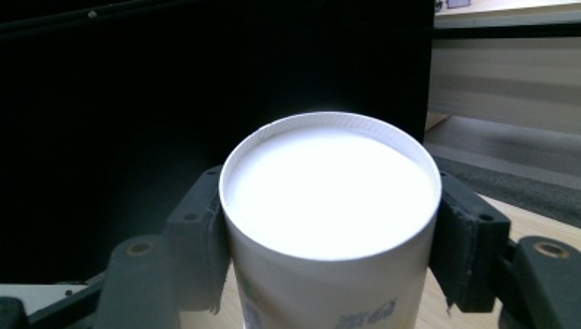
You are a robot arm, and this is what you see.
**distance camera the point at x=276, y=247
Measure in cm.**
6.6 centimetres

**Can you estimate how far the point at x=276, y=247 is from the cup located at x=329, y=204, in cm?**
1.8 centimetres

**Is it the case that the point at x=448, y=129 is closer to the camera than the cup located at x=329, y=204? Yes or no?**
No

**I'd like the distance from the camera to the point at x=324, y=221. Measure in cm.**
7.3 centimetres

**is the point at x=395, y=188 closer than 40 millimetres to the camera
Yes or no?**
No

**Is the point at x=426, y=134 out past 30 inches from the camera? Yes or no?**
Yes

